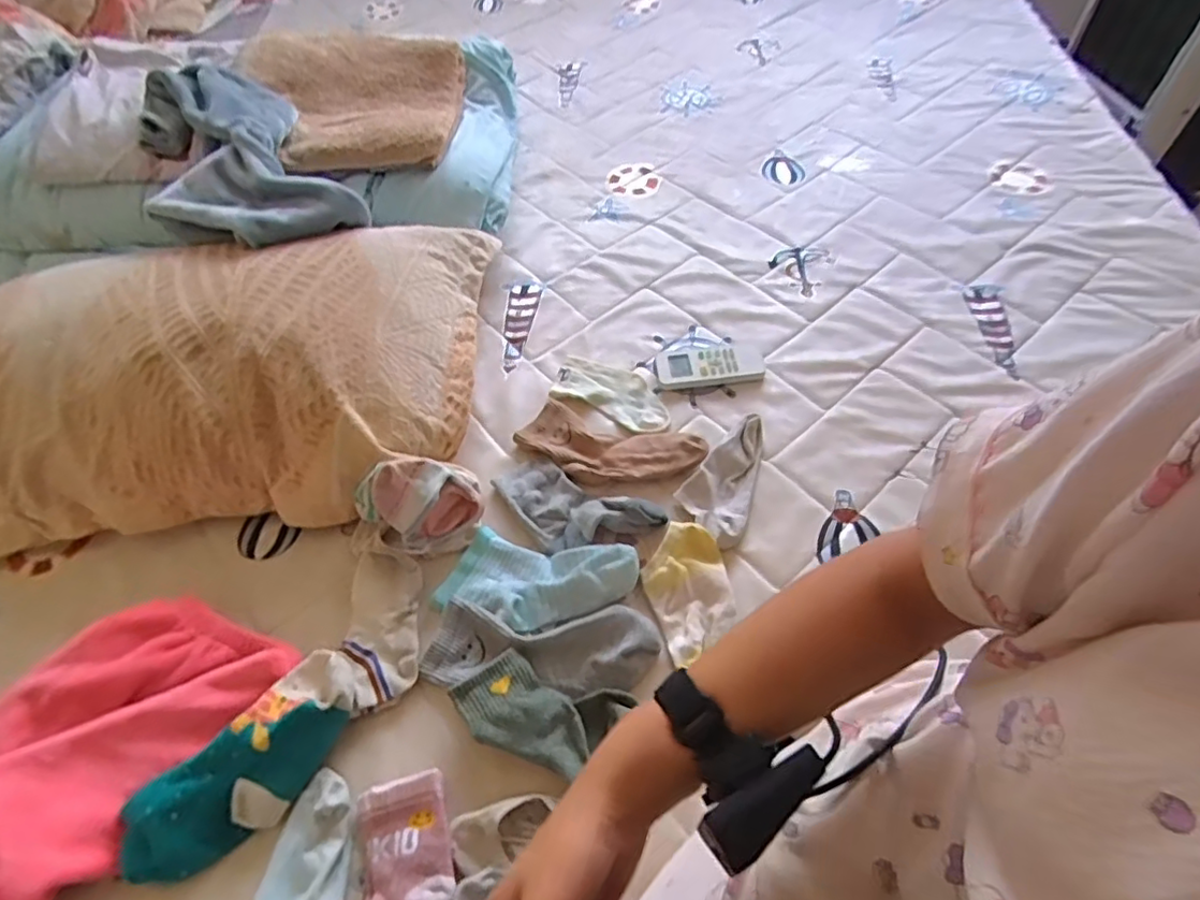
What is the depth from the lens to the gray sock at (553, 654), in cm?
58.0
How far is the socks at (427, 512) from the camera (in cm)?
64.1
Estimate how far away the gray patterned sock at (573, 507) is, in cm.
66.5
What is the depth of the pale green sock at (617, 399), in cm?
77.5
